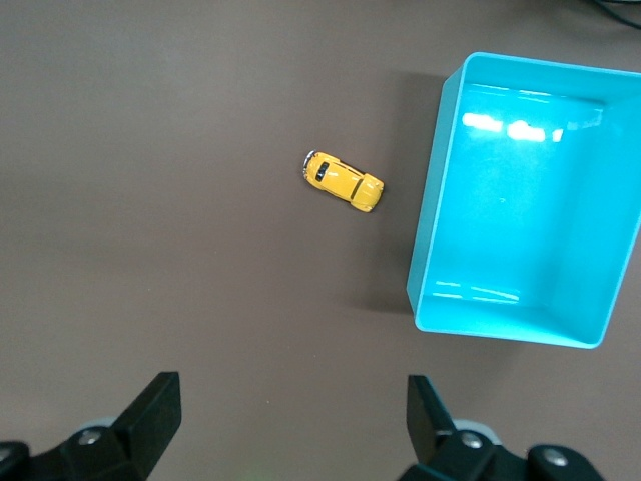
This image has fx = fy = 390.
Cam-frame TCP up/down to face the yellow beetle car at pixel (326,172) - up
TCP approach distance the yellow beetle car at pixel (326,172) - 0.354 m
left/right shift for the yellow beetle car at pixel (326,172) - right 0.018 m
